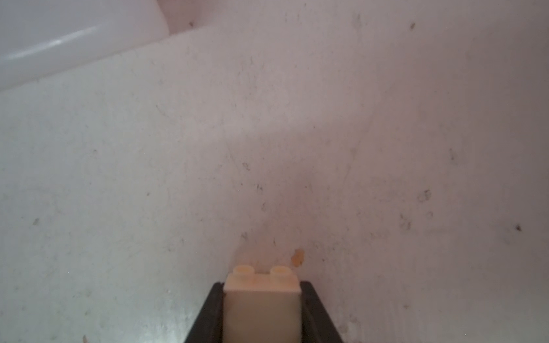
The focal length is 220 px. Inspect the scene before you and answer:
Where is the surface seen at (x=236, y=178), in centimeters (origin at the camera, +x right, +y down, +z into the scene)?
(-1.9, 0.3, 10.4)

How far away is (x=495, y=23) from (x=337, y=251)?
124 mm

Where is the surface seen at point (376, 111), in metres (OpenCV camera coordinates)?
(0.047, -0.027, 0.108)

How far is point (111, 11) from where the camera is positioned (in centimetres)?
7.1

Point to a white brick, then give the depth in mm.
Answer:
(261,314), 81 mm

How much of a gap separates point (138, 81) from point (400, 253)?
0.477 ft

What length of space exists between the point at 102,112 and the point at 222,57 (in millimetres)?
64

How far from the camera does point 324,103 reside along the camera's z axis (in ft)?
0.35

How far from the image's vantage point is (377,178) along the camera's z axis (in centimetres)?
10.7

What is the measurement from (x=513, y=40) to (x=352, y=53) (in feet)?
0.24

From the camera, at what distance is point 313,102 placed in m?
0.11

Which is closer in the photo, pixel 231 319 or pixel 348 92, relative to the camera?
pixel 231 319

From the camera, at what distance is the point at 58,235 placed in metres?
0.10

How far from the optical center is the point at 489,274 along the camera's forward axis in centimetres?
10.6

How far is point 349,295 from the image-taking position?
4.11 inches

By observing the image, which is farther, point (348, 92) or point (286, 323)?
point (348, 92)

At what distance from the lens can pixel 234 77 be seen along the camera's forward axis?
0.344 ft
